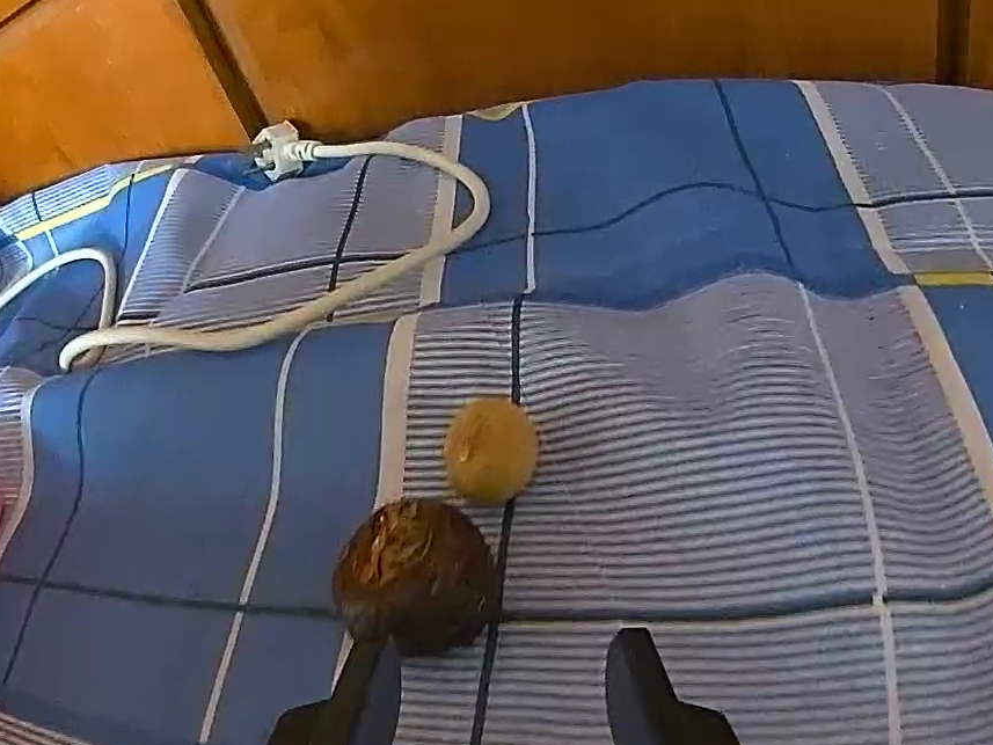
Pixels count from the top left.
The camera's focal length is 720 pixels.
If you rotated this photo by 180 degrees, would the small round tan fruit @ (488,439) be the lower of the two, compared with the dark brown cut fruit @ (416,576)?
Yes

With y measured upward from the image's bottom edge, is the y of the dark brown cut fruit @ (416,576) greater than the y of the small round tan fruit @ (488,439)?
No

